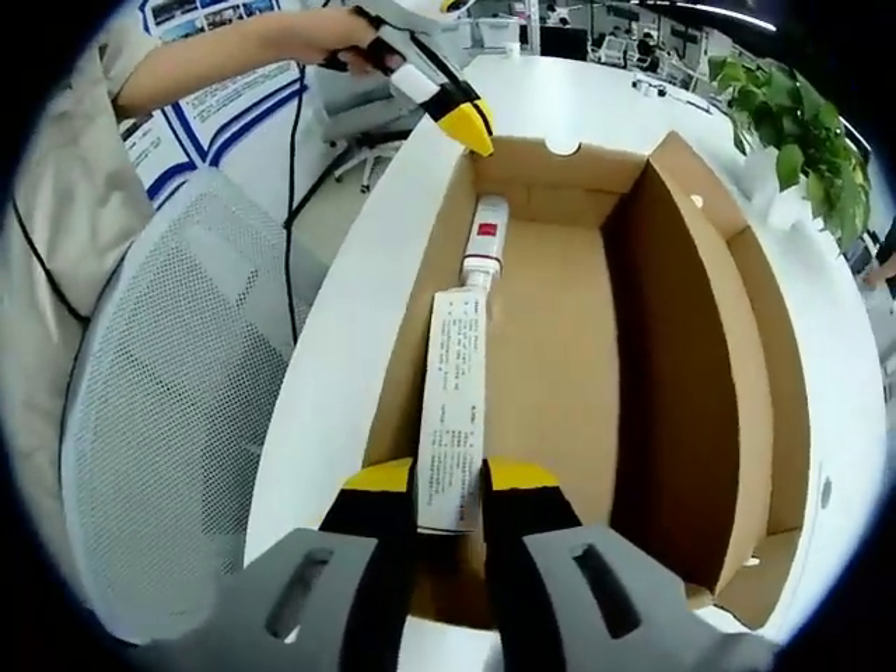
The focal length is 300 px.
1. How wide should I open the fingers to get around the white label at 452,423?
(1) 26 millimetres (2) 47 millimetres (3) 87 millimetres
(1) 26 millimetres
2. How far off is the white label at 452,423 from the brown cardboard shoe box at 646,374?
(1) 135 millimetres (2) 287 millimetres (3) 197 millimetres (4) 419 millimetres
(1) 135 millimetres
